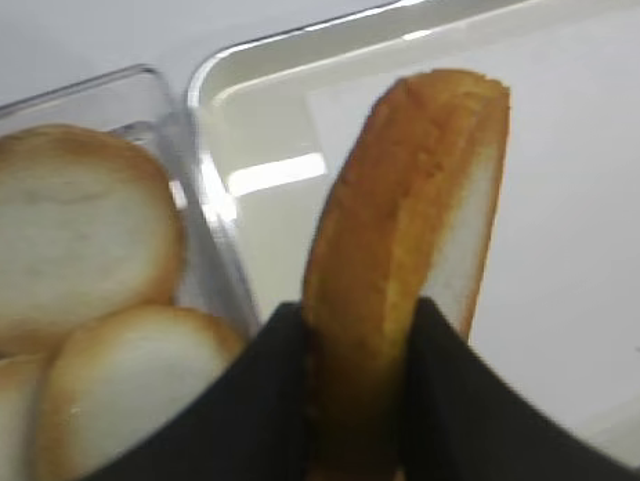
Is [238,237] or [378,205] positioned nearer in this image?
[378,205]

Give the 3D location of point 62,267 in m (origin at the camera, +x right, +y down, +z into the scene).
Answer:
(-0.098, 0.010, 0.264)

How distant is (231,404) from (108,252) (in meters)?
0.208

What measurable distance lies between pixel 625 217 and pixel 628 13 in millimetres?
119

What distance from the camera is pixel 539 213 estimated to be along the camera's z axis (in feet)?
1.151

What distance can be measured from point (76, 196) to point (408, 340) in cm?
19.4

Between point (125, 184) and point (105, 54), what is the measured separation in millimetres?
83

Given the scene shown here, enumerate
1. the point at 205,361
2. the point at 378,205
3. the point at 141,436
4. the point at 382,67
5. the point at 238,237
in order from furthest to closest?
the point at 382,67, the point at 238,237, the point at 205,361, the point at 141,436, the point at 378,205

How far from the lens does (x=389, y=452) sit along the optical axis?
0.115 meters

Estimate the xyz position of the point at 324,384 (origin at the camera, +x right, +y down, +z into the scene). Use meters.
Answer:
(0.001, 0.023, 0.109)

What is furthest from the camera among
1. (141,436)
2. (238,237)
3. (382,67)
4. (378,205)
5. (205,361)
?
(382,67)

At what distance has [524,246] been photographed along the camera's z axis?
13.64 inches

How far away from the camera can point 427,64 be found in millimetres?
350

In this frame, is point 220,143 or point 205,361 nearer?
point 205,361

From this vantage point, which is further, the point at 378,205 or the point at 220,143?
the point at 220,143

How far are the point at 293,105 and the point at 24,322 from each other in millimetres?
156

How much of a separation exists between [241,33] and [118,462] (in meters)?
0.293

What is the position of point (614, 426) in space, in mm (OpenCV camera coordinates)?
(149, 94, 342)

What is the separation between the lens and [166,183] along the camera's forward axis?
291mm

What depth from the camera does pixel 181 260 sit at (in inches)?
11.96

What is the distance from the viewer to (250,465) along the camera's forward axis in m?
0.068

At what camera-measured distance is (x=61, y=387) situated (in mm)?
245

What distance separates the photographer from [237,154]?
32.5 centimetres
